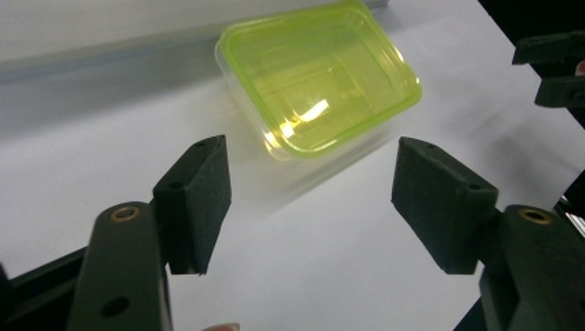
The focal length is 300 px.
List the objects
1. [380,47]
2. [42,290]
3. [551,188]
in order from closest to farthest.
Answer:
[42,290]
[380,47]
[551,188]

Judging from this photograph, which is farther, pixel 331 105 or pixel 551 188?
pixel 551 188

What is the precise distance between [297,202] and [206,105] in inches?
4.04

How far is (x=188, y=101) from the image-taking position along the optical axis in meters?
0.228

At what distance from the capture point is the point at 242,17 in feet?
0.848

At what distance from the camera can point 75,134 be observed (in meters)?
0.190

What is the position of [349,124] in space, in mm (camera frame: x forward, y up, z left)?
(271, 36, -53)

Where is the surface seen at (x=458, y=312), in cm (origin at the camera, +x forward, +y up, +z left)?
(24.4, -12.2, -13.8)

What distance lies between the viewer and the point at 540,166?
359 millimetres

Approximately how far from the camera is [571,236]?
0.064 m

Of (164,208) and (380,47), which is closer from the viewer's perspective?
(164,208)

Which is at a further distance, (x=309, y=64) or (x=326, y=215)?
(x=309, y=64)

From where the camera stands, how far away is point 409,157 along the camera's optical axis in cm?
10.0

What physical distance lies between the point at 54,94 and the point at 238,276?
17.0cm

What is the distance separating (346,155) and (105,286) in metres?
0.228

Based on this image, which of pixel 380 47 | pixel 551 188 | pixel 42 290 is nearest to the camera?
pixel 42 290

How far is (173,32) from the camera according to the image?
229 millimetres

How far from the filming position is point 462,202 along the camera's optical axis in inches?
2.99

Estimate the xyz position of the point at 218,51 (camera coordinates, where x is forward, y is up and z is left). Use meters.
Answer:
(0.198, 0.075, 0.048)

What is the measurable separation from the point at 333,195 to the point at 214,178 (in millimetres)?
164

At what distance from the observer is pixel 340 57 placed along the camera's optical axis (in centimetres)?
29.1

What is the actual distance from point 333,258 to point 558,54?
278 millimetres
